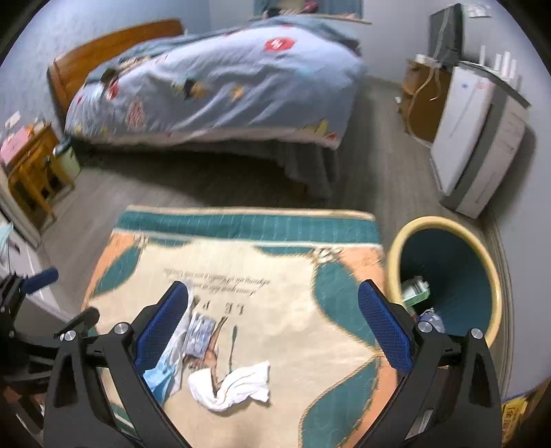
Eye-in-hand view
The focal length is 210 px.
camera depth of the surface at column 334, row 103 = 14.2in
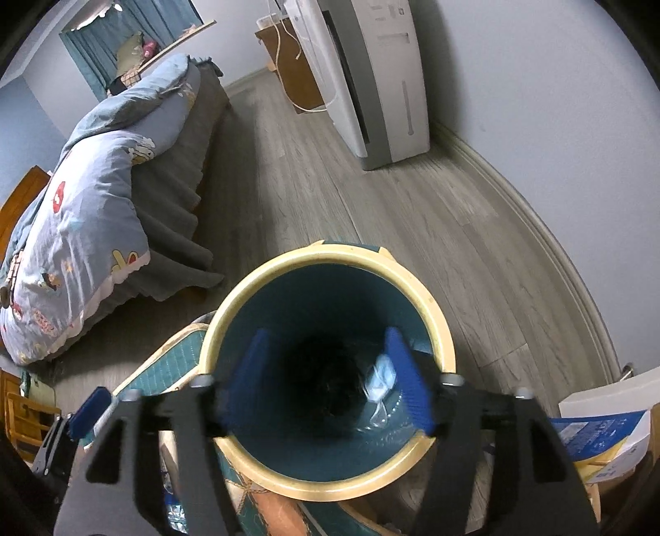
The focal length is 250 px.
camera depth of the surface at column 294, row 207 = 28.6in
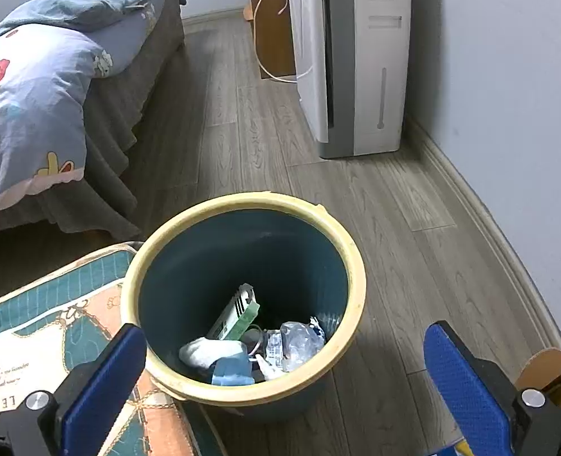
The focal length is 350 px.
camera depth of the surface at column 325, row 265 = 16.4in
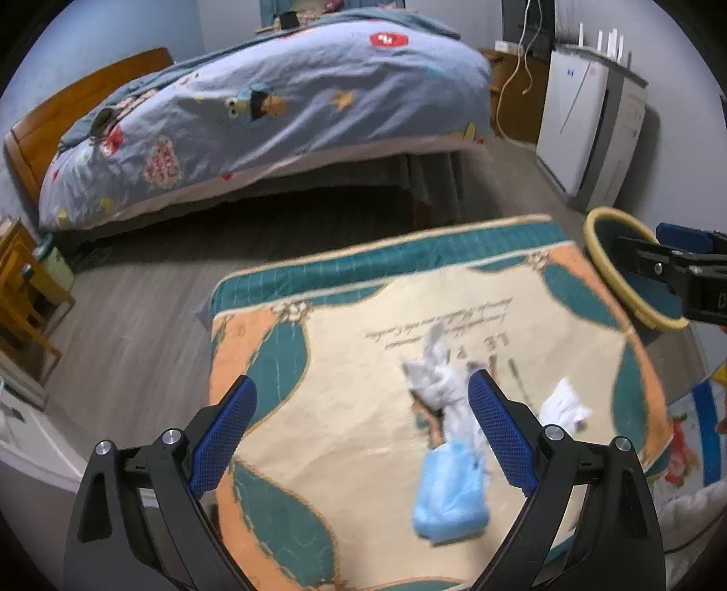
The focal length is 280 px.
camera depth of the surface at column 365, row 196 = 32.7in
